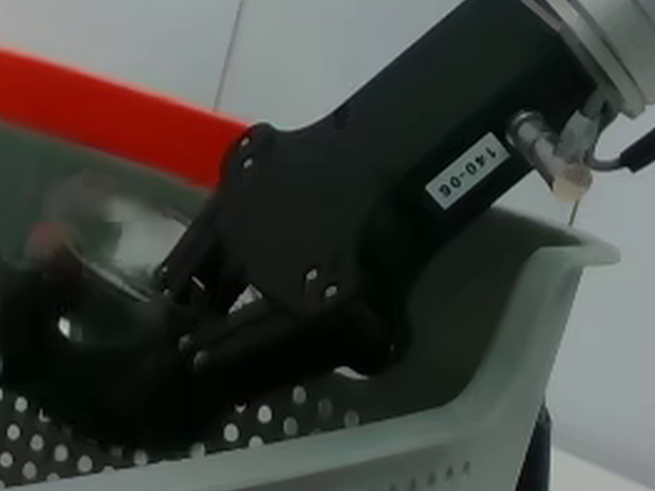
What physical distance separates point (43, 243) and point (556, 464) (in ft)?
1.72

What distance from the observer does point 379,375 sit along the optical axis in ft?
1.48

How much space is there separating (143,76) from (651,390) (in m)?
0.50

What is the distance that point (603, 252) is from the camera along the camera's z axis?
1.262 feet

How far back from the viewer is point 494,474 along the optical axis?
382 mm

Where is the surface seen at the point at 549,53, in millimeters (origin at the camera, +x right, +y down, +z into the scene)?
(54, -47, 371)

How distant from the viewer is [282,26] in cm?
70.1

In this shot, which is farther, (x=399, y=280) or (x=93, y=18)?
(x=93, y=18)

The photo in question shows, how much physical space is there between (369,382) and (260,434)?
0.04 metres

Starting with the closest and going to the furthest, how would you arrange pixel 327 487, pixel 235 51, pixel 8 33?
1. pixel 327 487
2. pixel 8 33
3. pixel 235 51

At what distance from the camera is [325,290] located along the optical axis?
393mm

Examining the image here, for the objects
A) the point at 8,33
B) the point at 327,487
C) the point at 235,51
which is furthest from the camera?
the point at 235,51

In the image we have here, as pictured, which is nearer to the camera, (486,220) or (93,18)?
(486,220)

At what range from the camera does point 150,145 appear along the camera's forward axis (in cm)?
49.9

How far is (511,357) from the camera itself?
13.65 inches

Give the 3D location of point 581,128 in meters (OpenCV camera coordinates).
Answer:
(0.063, -0.029, 0.381)

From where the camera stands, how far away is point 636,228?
1006 millimetres

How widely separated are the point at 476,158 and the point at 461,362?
74 millimetres

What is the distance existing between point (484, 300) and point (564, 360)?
24.31 inches

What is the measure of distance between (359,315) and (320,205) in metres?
0.03

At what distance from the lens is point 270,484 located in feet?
0.85

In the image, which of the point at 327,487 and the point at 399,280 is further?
the point at 399,280

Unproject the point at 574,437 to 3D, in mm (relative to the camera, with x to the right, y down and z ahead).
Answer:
(161, 126, 1026)
